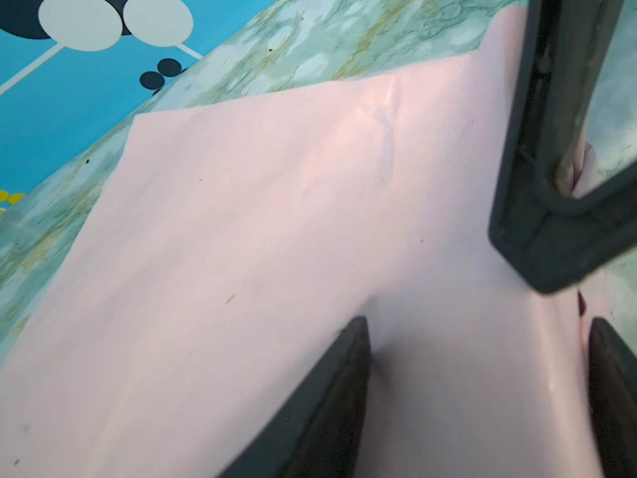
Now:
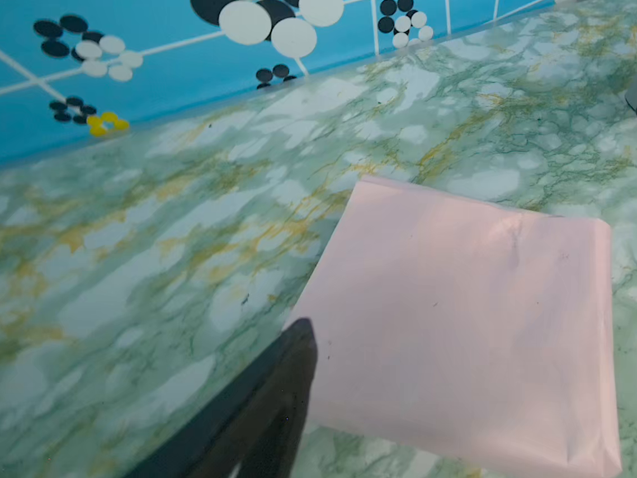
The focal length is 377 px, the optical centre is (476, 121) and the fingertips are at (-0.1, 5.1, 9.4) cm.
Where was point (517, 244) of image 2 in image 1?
[391, 133]
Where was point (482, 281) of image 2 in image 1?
[322, 227]
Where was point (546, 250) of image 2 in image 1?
[442, 124]
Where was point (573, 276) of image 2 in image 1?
[483, 155]
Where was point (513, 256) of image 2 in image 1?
[385, 158]
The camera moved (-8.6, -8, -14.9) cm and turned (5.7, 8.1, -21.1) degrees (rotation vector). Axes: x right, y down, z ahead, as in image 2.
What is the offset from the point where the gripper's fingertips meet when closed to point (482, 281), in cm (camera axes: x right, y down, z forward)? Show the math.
Match in image 1: (322, 227)
Lens distortion: small
Without the rotation = (322, 227) rotated by (-5.7, -8.1, 21.1) degrees = (212, 197)
Disparity in x = 212 - 482 = -270 px
Pixels from centre = 212 - 476 = -264 px
Depth = (focal length * move right - pixels from centre * move ahead) / disparity = (377 * (-8.6) - (-264) * (-14.9)) / (-270) = (-3242.2 - 3933.6) / (-270) = -7175.8 / (-270) = 26.6 cm
Right of the camera ≈ 0.4 cm
Down from the camera ≈ 10.6 cm
From the fingertips = (right, down, depth) - fingertips = (0.4, 10.6, 26.6) - (-0.1, 5.1, 9.4) = (0.5, 5.5, 17.2) cm
Would closing now pinch that exact spot? no
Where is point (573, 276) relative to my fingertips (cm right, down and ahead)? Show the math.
Match in image 1: (483, 155)
Lens distortion: small
Without the rotation = (483, 155) rotated by (-5.7, -8.1, 21.1) degrees = (410, 183)
Disparity in x = 410 - 573 = -163 px
Pixels from centre = 410 - 476 = -66 px
Depth = (focal length * move right - pixels from centre * move ahead) / disparity = (377 * (-8.6) - (-66) * (-14.9)) / (-163) = (-3242.2 - 983.4) / (-163) = -4225.6 / (-163) = 25.9 cm
Right of the camera ≈ 6.7 cm
Down from the camera ≈ 9.9 cm
From the fingertips = (right, down, depth) - fingertips = (6.7, 9.9, 25.9) - (-0.1, 5.1, 9.4) = (6.8, 4.8, 16.5) cm
Would closing now pinch that exact spot? no
